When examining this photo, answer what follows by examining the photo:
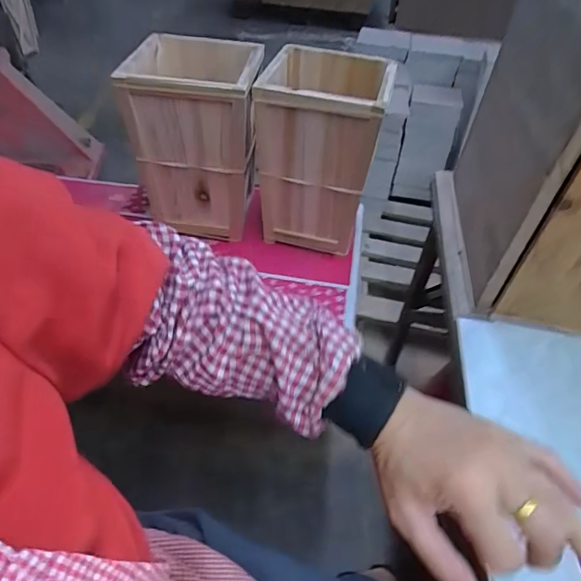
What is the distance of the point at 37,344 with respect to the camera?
21.2 centimetres

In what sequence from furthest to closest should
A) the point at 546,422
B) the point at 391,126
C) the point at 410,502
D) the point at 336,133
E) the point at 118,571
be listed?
the point at 391,126, the point at 336,133, the point at 546,422, the point at 410,502, the point at 118,571

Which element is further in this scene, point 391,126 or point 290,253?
point 391,126

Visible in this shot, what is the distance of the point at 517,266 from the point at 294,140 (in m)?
0.596

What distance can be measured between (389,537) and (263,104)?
955 millimetres

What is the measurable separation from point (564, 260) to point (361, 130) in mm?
457

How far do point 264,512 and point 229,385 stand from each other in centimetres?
83.2

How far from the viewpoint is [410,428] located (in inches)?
12.02

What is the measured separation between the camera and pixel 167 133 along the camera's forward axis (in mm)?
861

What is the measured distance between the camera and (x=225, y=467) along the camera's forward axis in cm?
107.4

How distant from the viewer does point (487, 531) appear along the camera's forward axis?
256mm

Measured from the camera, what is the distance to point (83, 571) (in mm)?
162

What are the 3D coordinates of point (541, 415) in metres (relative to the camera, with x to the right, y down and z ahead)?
(0.278, 0.139, 0.493)

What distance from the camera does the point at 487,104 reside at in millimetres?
689

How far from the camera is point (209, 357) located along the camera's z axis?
317 mm

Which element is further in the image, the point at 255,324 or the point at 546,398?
the point at 546,398

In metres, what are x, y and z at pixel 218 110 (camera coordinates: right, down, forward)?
(-0.134, -0.334, 0.826)

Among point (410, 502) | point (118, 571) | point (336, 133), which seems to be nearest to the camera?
point (118, 571)

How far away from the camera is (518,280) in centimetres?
54.9

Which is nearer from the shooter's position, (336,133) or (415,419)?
(415,419)

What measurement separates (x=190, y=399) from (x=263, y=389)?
76.3cm

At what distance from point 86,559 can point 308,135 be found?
2.895ft

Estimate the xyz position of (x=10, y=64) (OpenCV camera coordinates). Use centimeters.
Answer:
(-117.4, -94.7, 186.4)
